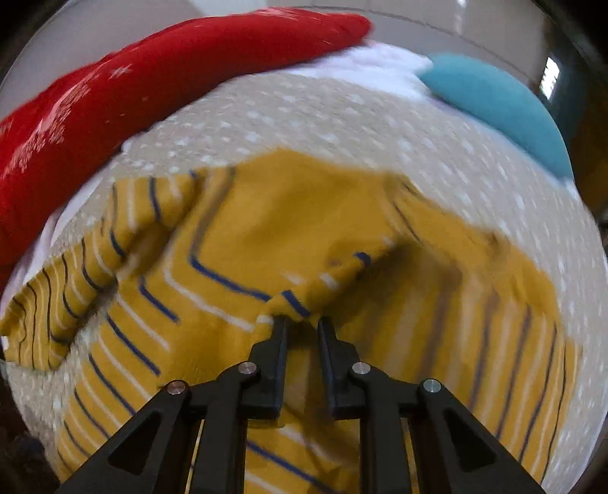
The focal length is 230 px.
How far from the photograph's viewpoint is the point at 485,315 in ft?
0.35

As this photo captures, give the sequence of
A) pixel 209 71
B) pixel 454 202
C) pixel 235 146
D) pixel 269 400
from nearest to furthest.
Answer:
pixel 269 400 → pixel 454 202 → pixel 235 146 → pixel 209 71

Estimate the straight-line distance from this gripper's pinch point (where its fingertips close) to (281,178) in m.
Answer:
0.10

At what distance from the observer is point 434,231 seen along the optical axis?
0.467 feet

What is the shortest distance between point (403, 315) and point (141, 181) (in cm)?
19.9

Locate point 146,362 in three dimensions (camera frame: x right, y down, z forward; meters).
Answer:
(-0.084, 0.057, 0.098)

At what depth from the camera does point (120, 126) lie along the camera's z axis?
24.5 cm

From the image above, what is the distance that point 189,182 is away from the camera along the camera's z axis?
0.14 m

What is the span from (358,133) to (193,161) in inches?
7.50

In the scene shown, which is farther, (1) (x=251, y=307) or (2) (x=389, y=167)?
(2) (x=389, y=167)

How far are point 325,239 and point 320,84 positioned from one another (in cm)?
33.9

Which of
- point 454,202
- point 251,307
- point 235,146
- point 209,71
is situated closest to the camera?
point 251,307

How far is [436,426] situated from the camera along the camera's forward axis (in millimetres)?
42

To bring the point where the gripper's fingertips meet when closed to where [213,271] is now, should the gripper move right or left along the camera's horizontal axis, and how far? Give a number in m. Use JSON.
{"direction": "left", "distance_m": 0.050}

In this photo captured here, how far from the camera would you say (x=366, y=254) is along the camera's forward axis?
0.386 feet

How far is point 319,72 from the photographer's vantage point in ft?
1.26

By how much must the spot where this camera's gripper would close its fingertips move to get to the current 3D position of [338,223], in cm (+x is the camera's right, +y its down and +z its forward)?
(2.1, -5.7, 0.7)

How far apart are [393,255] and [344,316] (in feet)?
0.15

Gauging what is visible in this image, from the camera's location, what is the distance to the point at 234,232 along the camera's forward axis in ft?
0.44

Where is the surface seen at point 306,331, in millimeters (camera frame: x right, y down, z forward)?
(3, 34, 106)

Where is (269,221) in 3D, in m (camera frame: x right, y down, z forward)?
(-0.018, -0.022, 0.137)

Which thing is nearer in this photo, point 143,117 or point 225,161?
point 225,161

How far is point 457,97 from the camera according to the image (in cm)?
31.7

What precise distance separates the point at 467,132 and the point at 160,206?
0.42m

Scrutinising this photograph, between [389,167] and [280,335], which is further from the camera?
[389,167]

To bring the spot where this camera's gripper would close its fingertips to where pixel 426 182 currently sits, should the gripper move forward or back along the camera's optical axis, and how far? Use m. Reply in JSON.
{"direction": "forward", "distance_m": 0.069}

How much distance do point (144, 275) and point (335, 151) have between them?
20.4cm
